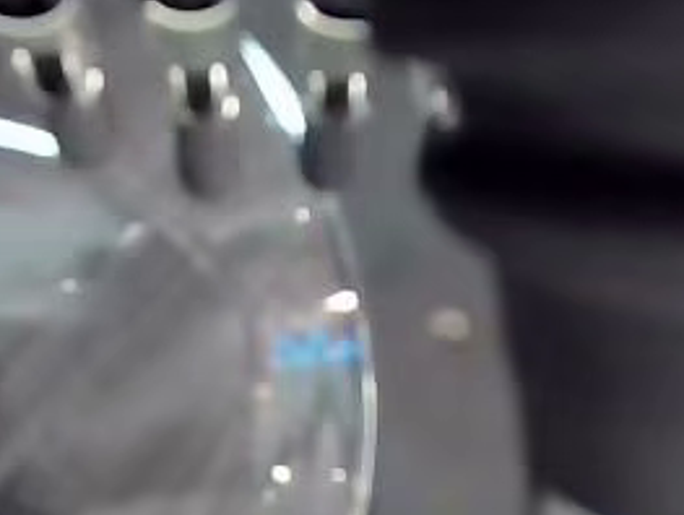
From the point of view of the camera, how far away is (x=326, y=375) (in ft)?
0.714

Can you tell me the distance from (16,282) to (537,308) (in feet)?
0.632

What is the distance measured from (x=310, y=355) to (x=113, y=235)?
65 millimetres

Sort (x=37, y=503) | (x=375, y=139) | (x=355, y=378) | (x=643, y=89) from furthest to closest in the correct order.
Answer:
(x=37, y=503), (x=355, y=378), (x=375, y=139), (x=643, y=89)

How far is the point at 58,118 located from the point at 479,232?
0.374 feet

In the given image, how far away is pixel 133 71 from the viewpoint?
0.204 metres

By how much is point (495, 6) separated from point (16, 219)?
0.622 feet

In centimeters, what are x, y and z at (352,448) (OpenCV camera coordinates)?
(0.3, 5.4, 21.9)

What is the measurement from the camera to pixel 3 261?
225 millimetres

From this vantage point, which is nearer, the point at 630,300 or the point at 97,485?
the point at 630,300

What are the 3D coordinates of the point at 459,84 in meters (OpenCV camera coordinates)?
(0.010, -0.014, 0.070)

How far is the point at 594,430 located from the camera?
0.070 meters

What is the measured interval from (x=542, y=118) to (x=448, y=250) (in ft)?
0.424

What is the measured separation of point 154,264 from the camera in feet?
0.719

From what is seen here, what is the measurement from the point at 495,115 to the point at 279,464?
179mm

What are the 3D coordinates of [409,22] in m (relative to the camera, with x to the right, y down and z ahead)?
(0.005, -0.020, 0.071)

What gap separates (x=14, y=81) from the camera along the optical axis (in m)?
0.214

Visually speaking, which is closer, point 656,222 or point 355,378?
point 656,222

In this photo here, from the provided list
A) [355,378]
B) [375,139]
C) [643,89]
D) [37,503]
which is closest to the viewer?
[643,89]

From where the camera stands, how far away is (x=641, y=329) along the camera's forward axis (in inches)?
2.48

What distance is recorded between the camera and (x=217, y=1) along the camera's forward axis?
130 mm

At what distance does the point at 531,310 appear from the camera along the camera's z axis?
7.1 cm

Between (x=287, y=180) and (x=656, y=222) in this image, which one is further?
(x=287, y=180)
